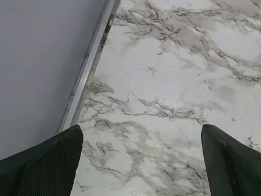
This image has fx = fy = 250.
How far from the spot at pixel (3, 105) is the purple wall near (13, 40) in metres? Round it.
Measured point to point, the purple wall near (13, 40) and the spot at pixel (3, 105) are 0.07 meters apart.
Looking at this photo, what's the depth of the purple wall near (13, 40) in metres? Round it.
Measured from the camera, the purple wall near (13, 40) is 0.27 meters away.
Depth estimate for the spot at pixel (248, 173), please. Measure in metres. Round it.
Measured from the camera, the spot at pixel (248, 173) is 0.08 meters away.
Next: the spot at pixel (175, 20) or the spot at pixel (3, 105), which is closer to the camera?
Checking the spot at pixel (175, 20) against the spot at pixel (3, 105), the one with less depth is the spot at pixel (3, 105).
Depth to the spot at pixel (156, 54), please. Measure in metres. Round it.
In camera coordinates, the spot at pixel (156, 54) has a depth of 0.37 meters.
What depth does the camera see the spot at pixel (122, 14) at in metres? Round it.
Measured from the camera, the spot at pixel (122, 14) is 0.40 meters away.
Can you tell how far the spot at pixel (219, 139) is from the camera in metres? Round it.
The camera depth at the spot at pixel (219, 139) is 0.11 meters.
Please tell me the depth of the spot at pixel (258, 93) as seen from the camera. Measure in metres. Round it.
The distance from the camera to the spot at pixel (258, 93) is 0.33 meters.
